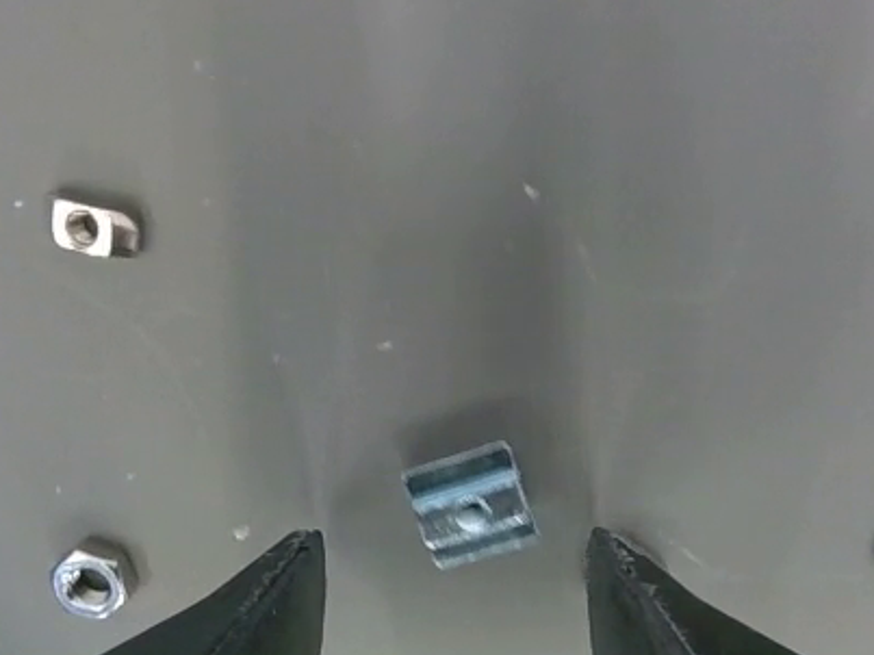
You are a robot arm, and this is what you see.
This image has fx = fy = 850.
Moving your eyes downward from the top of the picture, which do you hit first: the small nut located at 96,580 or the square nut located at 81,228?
the square nut
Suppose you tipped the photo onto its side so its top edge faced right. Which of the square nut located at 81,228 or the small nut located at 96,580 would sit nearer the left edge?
the small nut
